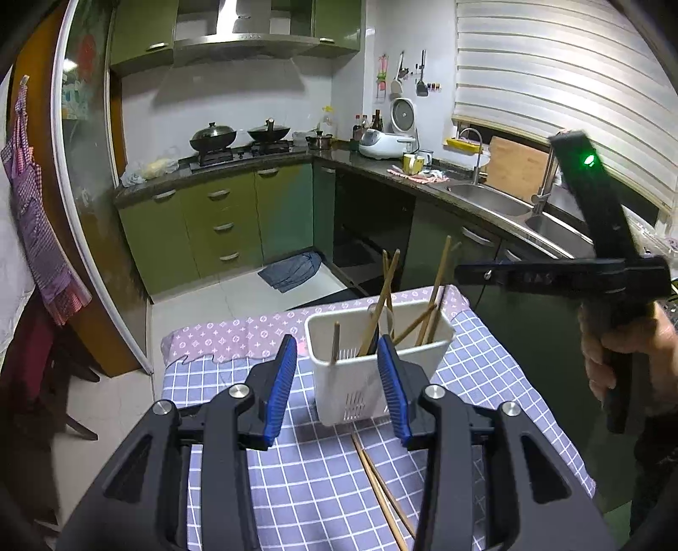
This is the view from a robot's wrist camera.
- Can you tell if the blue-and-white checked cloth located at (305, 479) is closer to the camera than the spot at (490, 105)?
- Yes.
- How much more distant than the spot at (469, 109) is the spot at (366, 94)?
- About 0.5 metres.
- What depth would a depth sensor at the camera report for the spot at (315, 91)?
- About 1.8 metres.
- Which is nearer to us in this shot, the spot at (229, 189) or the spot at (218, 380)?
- The spot at (218, 380).
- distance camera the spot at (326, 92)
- About 1.9 metres.
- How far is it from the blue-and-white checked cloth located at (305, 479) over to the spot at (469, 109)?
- About 1.7 metres.
